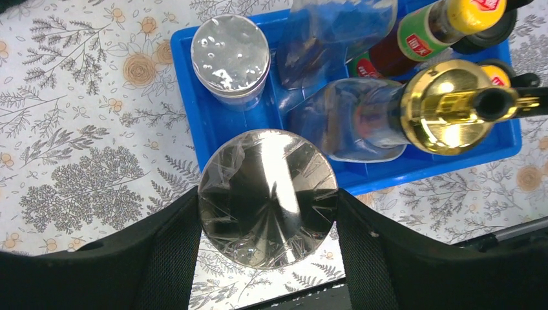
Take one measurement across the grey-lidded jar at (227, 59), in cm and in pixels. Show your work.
True size ≈ 5.7 cm
Opposite edges: (191, 50), (267, 71)
Apparent size = √((267 − 191)² + (71 − 50)²) = 79 px
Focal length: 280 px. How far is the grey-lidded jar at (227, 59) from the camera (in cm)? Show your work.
Distance from the camera = focal length × true size / apparent size = 280 × 5.7 / 79 = 20.2 cm
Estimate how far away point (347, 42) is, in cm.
18.4
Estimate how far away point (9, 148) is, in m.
0.332
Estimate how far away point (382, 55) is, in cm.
25.9
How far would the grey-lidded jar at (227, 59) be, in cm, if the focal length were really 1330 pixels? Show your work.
Distance from the camera = focal length × true size / apparent size = 1330 × 5.7 / 79 = 96.0 cm
